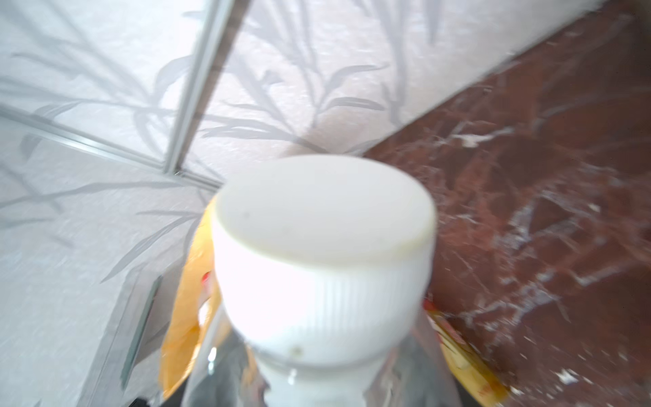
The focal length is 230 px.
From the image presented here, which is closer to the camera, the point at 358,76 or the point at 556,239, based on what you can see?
the point at 556,239

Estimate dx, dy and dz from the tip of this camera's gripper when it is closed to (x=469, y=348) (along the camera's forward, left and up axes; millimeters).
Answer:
(181, -185, -111)

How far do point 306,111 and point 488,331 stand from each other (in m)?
0.48

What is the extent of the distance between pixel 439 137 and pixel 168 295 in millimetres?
814

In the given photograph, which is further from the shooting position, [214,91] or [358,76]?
[214,91]

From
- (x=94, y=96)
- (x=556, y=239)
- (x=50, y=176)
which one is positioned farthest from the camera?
(x=50, y=176)

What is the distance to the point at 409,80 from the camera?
0.43 m

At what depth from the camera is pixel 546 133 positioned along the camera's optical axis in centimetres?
29.3

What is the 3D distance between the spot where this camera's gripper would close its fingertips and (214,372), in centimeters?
3.9

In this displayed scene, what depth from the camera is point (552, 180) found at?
0.28m

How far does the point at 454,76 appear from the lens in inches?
16.08

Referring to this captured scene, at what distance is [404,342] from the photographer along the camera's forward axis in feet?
0.28

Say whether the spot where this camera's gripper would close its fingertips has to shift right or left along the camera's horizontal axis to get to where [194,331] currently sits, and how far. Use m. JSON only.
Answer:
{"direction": "left", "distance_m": 0.215}

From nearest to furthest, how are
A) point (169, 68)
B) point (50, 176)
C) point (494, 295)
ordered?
1. point (494, 295)
2. point (169, 68)
3. point (50, 176)

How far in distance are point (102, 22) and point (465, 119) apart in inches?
24.56

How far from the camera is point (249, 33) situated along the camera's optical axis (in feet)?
1.25

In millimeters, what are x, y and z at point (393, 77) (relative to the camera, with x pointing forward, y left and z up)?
(428, -144, 224)

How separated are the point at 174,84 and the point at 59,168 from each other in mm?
444

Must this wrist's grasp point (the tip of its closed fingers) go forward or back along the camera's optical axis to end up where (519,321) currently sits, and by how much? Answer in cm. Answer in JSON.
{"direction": "forward", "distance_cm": 17.2}

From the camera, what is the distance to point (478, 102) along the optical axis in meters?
0.38

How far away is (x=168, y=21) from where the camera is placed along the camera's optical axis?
0.37 meters

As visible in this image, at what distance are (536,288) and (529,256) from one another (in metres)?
0.03

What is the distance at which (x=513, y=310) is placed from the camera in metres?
0.27

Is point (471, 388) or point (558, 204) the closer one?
point (471, 388)

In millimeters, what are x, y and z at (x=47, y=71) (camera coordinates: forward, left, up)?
(467, 550, 258)

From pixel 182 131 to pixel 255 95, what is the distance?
8.15 inches

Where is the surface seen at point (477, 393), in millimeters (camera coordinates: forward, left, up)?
(233, -164, -180)
